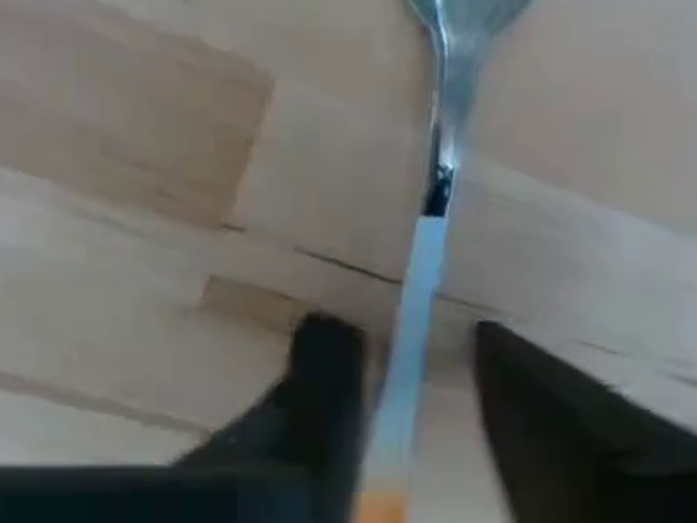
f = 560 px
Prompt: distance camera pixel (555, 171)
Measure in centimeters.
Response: 9.8 centimeters

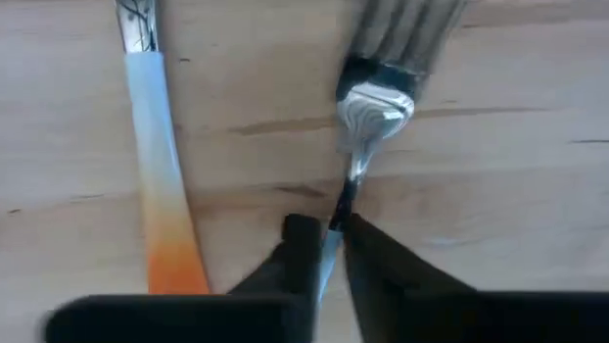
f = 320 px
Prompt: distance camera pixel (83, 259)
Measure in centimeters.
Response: 9.9 centimeters

